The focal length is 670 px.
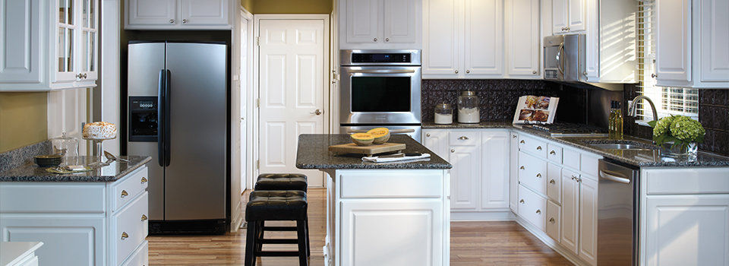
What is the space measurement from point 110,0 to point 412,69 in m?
2.44

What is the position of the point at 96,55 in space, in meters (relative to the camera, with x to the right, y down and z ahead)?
(-1.54, -0.45, 3.86)

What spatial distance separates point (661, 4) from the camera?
375cm

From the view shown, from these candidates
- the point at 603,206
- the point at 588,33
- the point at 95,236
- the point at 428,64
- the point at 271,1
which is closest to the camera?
the point at 95,236

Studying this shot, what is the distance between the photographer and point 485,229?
18.2ft

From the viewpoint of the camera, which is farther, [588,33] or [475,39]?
[475,39]

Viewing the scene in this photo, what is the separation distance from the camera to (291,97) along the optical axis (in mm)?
7387

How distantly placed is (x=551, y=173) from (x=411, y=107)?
1420 mm

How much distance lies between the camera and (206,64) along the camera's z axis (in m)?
5.18

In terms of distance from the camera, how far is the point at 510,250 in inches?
193

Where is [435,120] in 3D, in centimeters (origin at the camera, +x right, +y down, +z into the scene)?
(63, -11, 598)

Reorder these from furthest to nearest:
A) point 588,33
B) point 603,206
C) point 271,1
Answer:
1. point 271,1
2. point 588,33
3. point 603,206

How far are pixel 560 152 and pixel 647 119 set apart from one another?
0.70m

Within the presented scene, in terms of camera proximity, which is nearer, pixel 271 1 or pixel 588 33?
pixel 588 33

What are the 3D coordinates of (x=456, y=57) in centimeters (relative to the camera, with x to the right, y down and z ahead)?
(80, -66, 588)

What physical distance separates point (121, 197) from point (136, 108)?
6.56 feet

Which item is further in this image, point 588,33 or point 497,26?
point 497,26

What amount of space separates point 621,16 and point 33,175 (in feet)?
12.2

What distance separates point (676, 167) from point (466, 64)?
265 cm

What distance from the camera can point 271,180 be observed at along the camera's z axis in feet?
14.5

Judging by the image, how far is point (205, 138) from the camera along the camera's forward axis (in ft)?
17.2

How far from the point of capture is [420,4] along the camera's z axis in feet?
18.7

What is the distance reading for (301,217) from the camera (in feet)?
12.2
